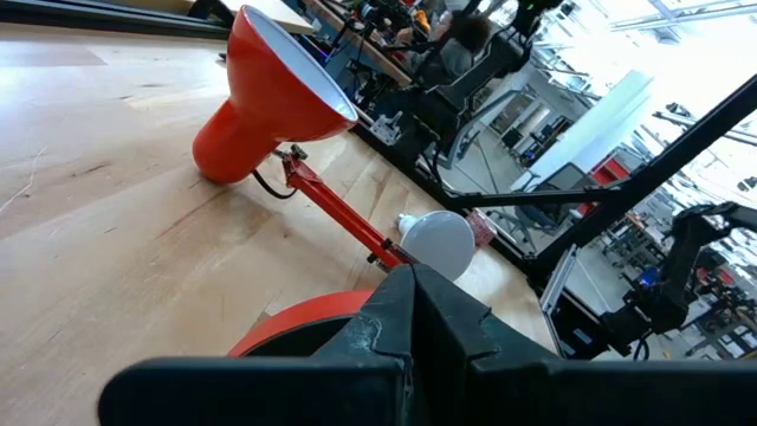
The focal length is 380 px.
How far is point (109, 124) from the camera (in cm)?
31.3
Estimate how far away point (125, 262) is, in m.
0.23
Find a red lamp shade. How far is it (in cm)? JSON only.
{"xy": [288, 104], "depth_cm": 26.6}
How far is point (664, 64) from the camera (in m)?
4.12
